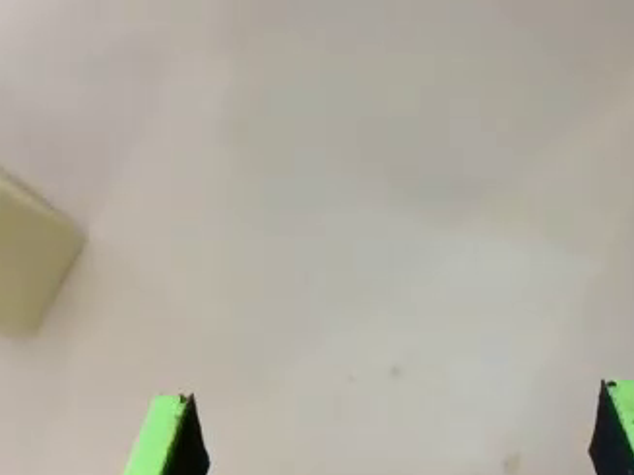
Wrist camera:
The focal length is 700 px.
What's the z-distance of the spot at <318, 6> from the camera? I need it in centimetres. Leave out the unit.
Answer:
47
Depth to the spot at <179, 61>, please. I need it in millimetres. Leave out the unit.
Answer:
495
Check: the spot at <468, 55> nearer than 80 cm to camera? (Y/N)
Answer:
Y
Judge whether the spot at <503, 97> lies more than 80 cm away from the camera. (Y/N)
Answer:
N
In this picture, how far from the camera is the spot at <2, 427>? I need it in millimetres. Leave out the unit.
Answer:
445
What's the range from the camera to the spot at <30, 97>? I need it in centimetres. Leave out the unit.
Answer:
54
